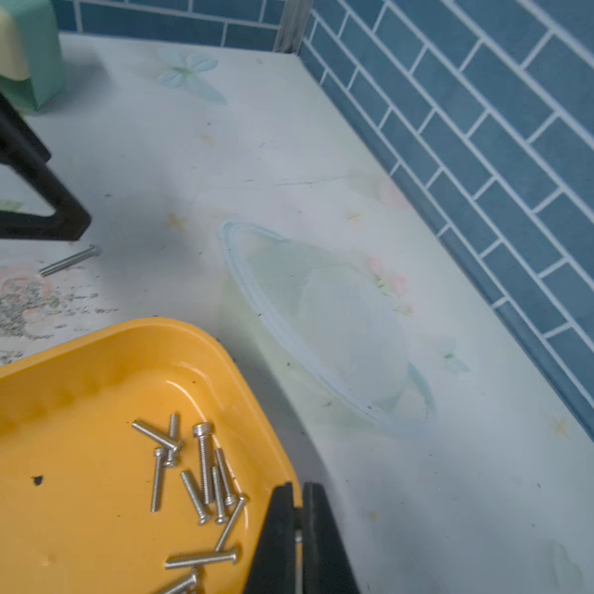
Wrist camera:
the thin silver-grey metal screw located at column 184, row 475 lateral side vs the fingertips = left
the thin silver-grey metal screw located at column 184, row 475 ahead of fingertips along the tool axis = 9.2 cm
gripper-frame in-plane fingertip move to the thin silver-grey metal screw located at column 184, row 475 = 7.2 cm to the left / 10.9 cm down
